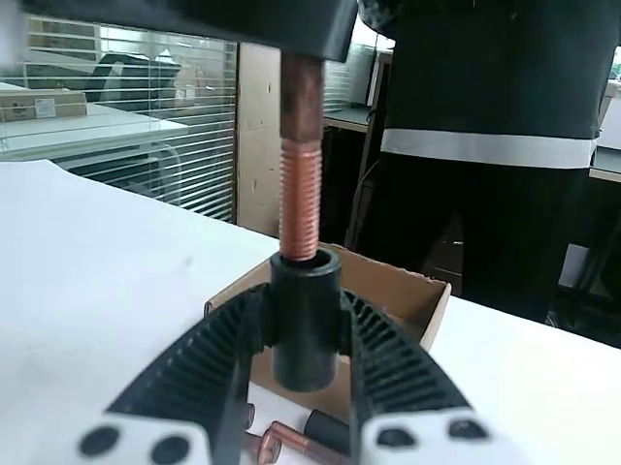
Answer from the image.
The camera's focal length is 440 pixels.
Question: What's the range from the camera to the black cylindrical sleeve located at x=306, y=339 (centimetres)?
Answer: 12.7cm

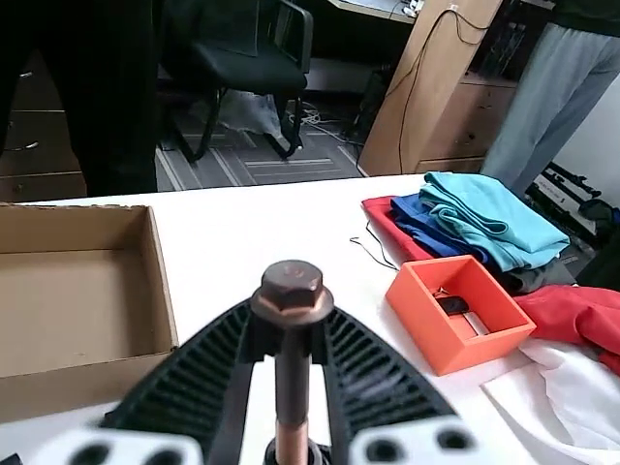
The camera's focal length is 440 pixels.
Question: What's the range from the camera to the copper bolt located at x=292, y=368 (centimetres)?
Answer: 12.9cm

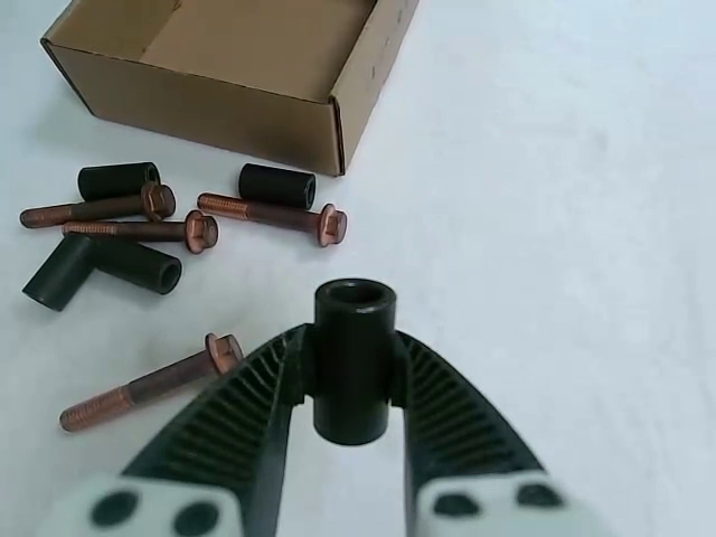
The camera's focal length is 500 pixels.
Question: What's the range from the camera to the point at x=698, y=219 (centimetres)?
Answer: 24.0cm

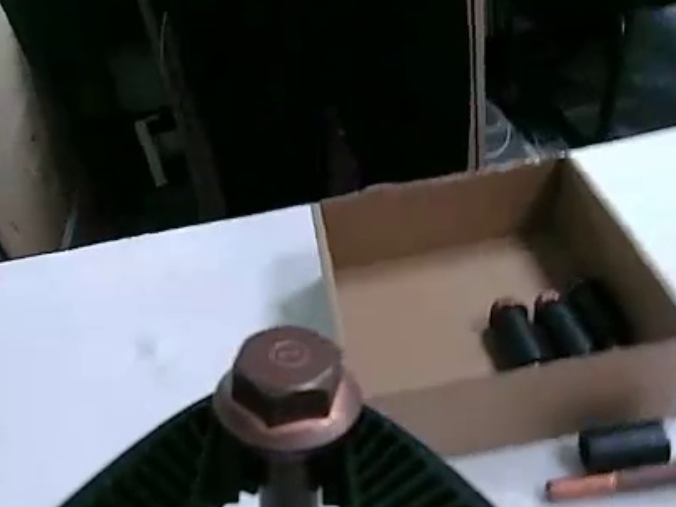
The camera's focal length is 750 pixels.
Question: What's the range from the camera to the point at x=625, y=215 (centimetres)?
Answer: 47.6cm

